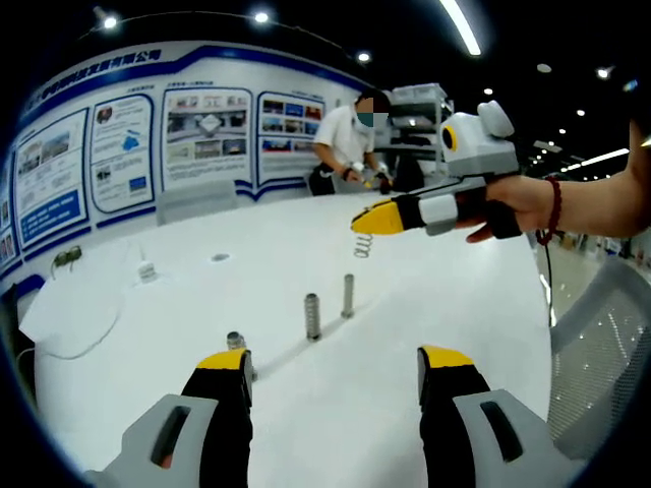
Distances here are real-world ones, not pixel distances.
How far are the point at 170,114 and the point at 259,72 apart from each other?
107.6 centimetres

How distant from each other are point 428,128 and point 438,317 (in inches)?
159.63

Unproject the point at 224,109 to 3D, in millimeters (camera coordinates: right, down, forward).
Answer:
(-1056, -1395, 1625)

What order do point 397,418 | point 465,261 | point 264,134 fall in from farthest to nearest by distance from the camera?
point 264,134 → point 465,261 → point 397,418

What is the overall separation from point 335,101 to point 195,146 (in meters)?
1.978

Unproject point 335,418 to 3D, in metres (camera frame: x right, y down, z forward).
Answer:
(0.004, 0.138, 0.137)

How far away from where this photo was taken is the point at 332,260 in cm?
43.1

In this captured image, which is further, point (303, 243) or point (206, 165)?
point (206, 165)

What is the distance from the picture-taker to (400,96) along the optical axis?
2025 millimetres

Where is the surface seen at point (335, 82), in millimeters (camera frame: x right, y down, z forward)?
(69, -2368, 2401)

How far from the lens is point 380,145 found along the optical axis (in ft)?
7.686

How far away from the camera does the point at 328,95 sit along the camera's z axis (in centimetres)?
239.9

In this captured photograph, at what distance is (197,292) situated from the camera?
0.993ft

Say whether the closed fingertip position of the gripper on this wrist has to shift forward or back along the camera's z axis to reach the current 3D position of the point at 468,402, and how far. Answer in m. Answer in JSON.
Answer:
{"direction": "back", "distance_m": 0.065}

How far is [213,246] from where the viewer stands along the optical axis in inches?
19.78

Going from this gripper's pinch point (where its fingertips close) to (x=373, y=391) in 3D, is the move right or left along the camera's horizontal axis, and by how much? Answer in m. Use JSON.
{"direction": "right", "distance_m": 0.036}

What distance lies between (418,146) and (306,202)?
166.1cm

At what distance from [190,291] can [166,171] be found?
187.8 centimetres

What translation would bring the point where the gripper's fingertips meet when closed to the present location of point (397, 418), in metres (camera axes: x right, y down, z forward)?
(0.052, 0.082, 0.016)

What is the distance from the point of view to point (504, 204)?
0.161 metres

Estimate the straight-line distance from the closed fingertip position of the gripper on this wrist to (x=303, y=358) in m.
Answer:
0.106

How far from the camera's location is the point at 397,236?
58.6 centimetres

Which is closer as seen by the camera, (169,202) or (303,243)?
(303,243)

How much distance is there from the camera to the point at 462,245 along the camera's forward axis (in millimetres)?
523

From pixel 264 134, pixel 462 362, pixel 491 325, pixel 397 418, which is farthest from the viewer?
pixel 264 134

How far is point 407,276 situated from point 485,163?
0.851 feet

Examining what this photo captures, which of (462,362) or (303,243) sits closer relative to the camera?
(462,362)
